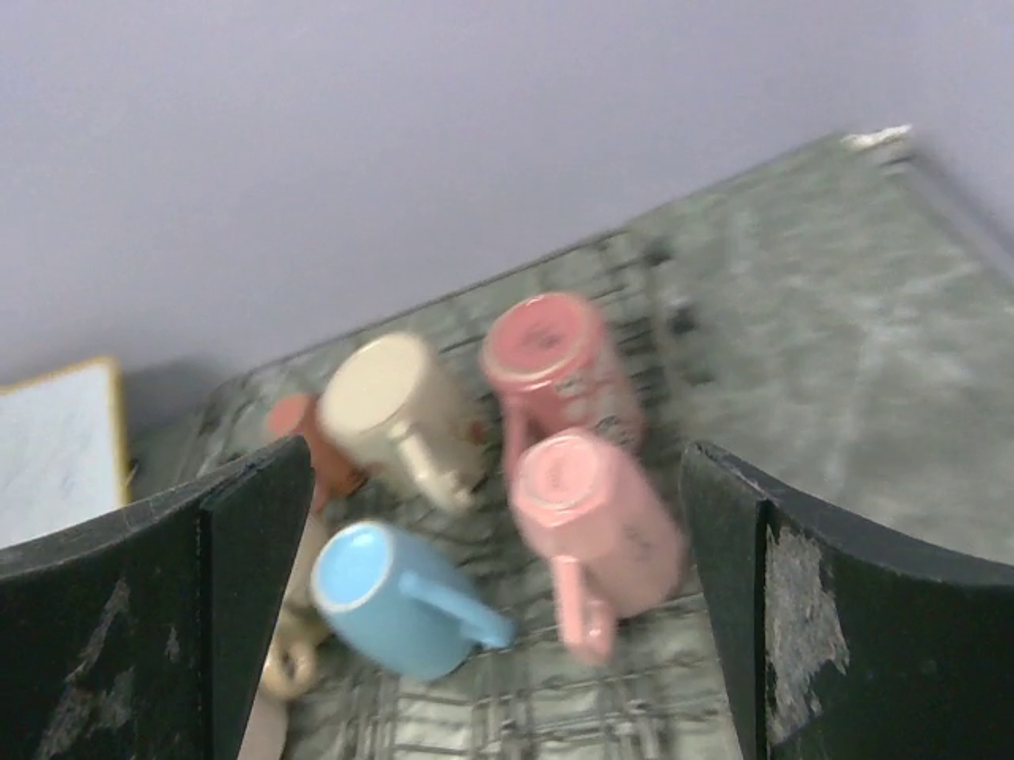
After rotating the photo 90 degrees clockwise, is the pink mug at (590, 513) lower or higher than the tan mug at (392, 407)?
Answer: Lower
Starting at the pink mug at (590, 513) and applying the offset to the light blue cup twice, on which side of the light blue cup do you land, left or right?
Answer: Left
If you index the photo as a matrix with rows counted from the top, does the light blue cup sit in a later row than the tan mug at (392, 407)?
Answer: Yes
